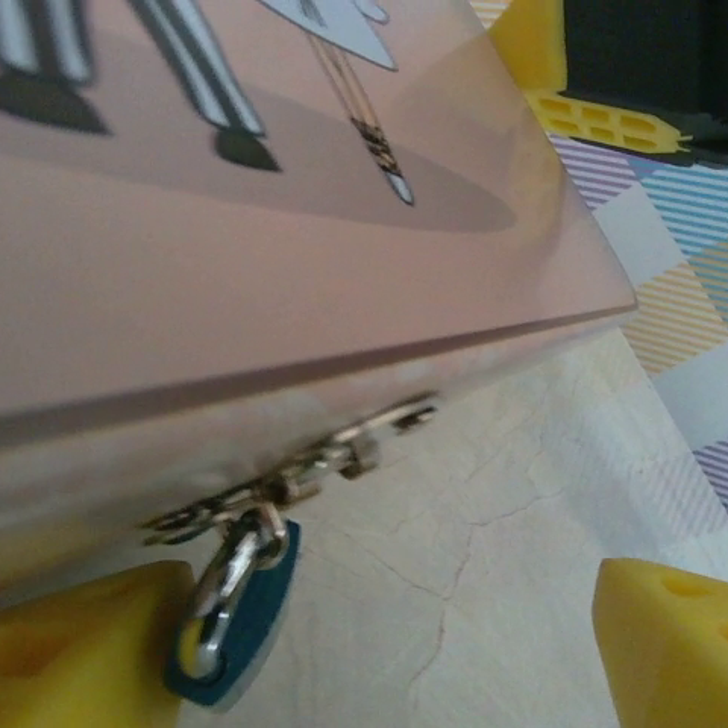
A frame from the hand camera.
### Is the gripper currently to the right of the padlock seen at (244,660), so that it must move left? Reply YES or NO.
YES

